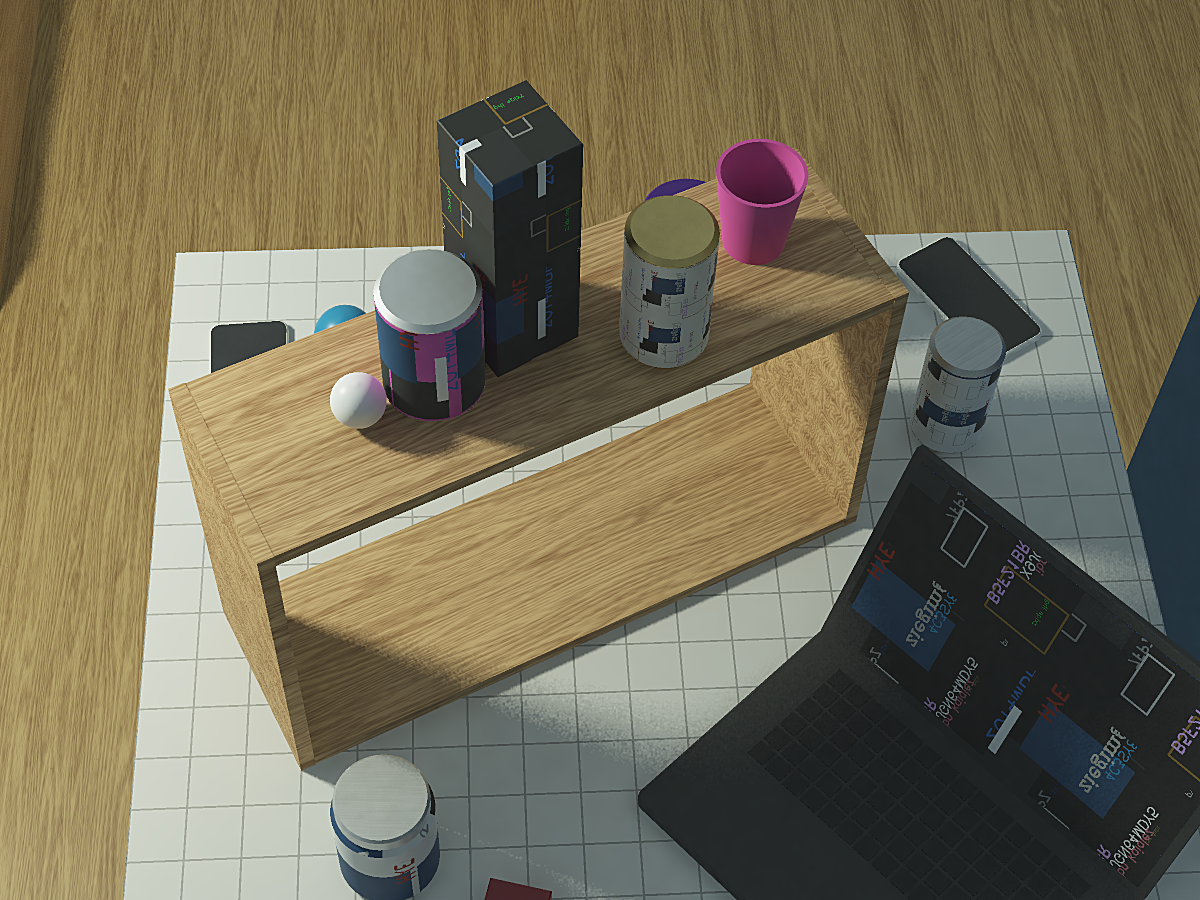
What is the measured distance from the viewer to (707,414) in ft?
6.080

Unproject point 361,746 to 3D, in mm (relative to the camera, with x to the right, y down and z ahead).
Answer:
(-194, 241, 1670)

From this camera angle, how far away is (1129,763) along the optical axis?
5.131ft

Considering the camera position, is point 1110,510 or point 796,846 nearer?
point 796,846

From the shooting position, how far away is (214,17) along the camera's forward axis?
3172 millimetres

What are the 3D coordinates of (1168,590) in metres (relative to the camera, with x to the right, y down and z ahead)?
(0.622, 0.154, 2.249)

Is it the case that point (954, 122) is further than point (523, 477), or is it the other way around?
point (954, 122)

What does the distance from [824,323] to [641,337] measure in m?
0.148

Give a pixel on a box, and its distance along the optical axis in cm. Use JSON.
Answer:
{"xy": [515, 219], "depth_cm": 136.3}

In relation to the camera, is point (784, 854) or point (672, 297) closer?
point (672, 297)

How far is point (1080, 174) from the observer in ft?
9.934

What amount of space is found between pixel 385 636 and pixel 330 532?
1.042 feet

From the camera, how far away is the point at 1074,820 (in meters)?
1.614

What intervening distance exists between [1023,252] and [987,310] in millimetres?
92

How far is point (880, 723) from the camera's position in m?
1.680

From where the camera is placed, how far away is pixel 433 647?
1710mm

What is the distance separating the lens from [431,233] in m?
2.932

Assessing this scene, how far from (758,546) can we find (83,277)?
143.0cm
